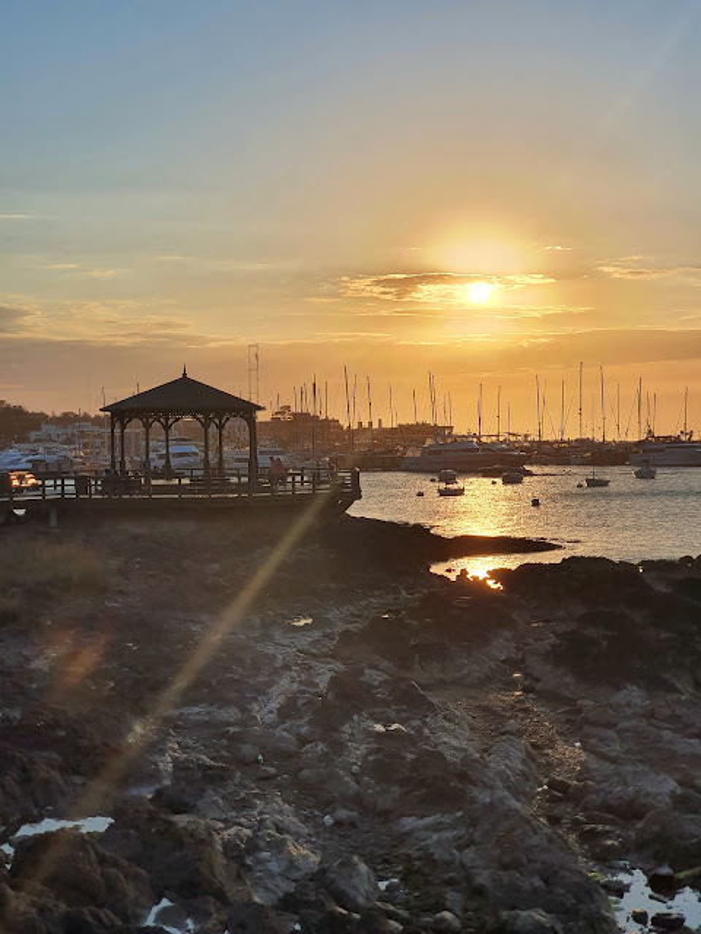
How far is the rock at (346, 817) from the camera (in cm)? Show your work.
Endpoints: (331, 817), (358, 817)
Physical size ≈ 35.0 cm
Apparent size = 358 - 331 = 27 px
Focal length ≈ 1010 px
Depth = focal length · physical size / apparent size = 1010 · 35.0 / 27 = 1309.3 cm
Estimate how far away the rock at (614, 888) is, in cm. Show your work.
Endpoints: (601, 880), (627, 892)
Physical size ≈ 33.5 cm
Apparent size = √((627 - 601)² + (892 - 880)²) = 29 px
Depth = focal length · physical size / apparent size = 1010 · 33.5 / 29 = 1166.7 cm
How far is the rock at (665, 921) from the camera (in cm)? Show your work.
Endpoints: (651, 917), (684, 926)
Physical size ≈ 37.1 cm
Apparent size = √((684 - 651)² + (926 - 917)²) = 34 px
Depth = focal length · physical size / apparent size = 1010 · 37.1 / 34 = 1102.1 cm
